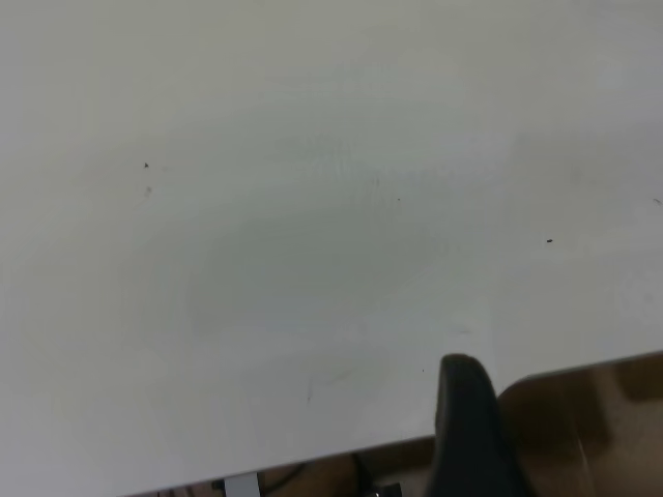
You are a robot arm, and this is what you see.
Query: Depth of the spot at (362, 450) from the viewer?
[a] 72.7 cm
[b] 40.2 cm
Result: b
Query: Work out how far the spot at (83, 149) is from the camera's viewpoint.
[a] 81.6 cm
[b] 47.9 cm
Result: b
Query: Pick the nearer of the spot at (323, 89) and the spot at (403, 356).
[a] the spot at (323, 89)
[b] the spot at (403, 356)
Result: b
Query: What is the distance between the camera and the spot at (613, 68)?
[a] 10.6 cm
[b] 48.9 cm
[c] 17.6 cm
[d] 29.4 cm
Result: b
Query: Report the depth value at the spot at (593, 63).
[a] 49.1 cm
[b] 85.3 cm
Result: a
